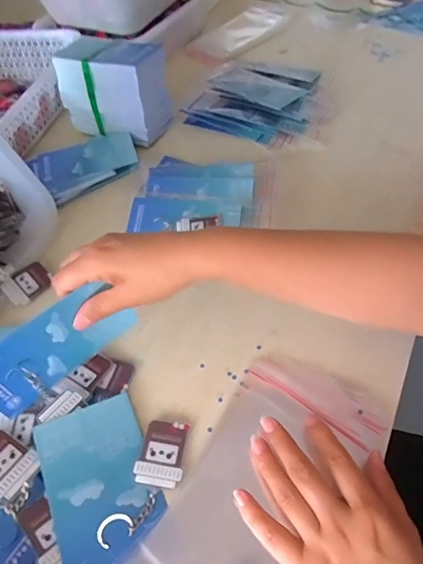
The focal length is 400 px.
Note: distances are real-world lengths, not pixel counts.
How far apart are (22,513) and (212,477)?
143 mm

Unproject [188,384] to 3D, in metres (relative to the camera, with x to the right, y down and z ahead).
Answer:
(-0.021, 0.094, 0.364)

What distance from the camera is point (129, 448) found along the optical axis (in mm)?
326

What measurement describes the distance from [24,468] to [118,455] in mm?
72

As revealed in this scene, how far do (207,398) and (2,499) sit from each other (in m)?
0.173

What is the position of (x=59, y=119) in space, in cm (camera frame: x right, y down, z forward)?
(-24.7, -26.5, 64.7)

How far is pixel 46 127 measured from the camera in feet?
2.084

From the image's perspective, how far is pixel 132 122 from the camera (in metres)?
0.572

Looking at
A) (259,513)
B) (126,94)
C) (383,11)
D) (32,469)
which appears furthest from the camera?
(383,11)

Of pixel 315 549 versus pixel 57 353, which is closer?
pixel 315 549

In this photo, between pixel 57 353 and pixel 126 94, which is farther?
pixel 126 94

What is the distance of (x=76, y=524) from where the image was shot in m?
0.292

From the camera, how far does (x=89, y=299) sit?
1.038 feet

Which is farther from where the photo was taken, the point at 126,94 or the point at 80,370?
the point at 126,94

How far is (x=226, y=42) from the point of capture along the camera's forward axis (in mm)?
836

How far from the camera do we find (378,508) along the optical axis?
25.7 centimetres

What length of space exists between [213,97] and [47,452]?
515 millimetres

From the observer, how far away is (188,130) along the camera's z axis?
610 millimetres

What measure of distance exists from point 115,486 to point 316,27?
91.8 cm

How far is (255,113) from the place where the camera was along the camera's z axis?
22.44 inches

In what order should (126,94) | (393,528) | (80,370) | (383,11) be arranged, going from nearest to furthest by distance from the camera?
(393,528), (80,370), (126,94), (383,11)

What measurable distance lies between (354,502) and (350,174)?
42.6cm

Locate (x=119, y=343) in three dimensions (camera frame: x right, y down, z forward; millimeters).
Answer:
(-90, 60, 390)
